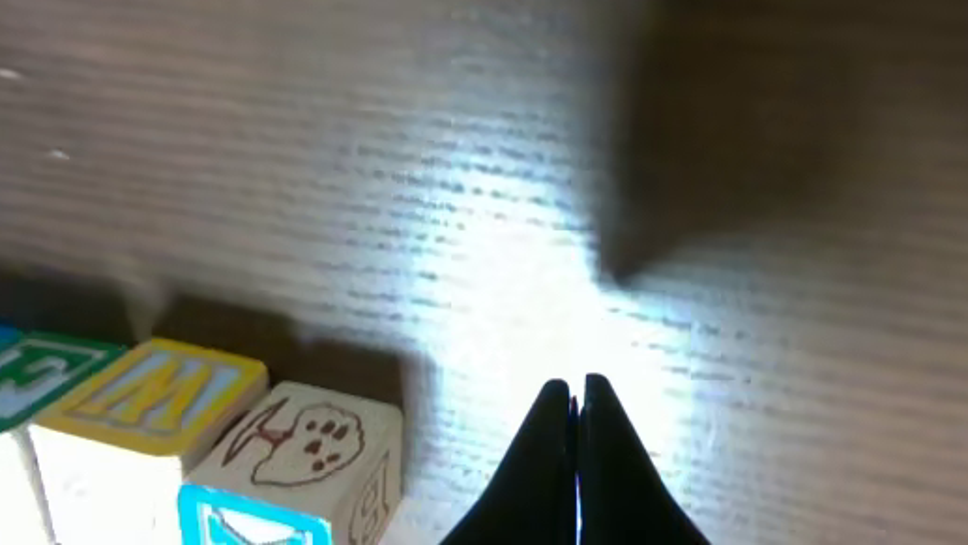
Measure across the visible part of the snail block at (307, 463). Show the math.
Physical size ~ 3.7 cm
Endpoints: (203, 463), (399, 463)
Size in pixels = 399 - 203 = 196 px
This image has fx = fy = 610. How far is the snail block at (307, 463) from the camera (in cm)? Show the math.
Depth = focal length * physical size / size in pixels = 610 * 3.7 / 196 = 11.5 cm
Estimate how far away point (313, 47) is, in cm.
10.7
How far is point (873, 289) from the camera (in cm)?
10.4
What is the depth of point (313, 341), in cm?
13.0
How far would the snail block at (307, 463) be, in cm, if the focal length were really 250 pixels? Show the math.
Depth = focal length * physical size / size in pixels = 250 * 3.7 / 196 = 4.7 cm
